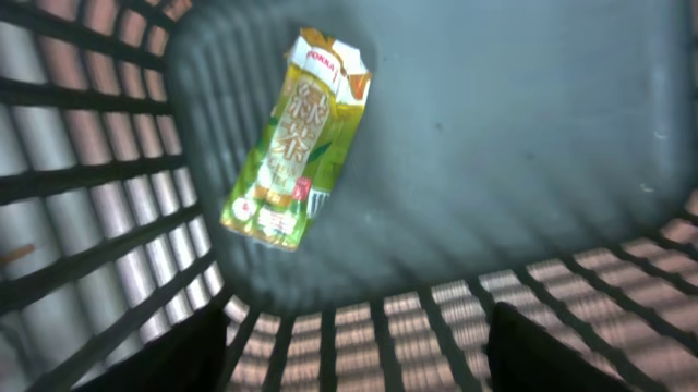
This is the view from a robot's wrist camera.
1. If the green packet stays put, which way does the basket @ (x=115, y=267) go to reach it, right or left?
Right
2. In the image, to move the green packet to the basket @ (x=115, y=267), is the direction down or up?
Down
